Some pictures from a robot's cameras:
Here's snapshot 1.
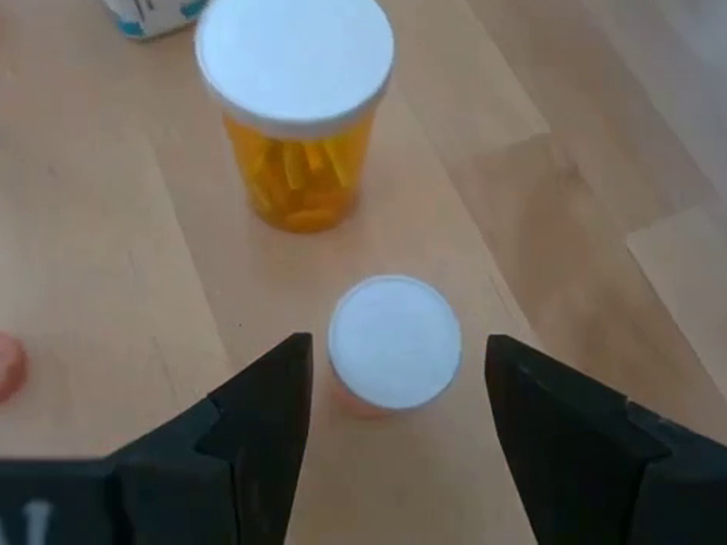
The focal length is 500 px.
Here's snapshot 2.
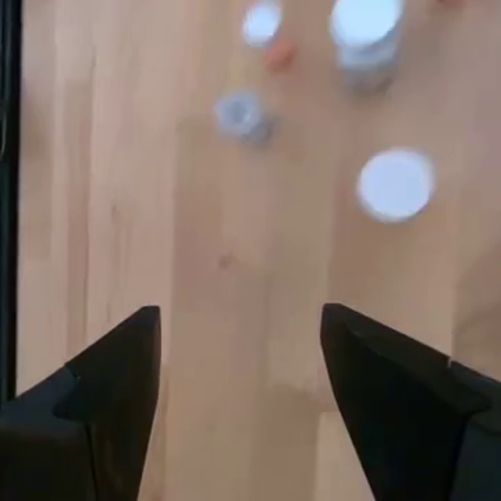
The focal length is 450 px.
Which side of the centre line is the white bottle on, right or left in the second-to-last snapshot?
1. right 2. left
2.
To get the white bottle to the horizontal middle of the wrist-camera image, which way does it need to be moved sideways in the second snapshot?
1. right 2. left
2.
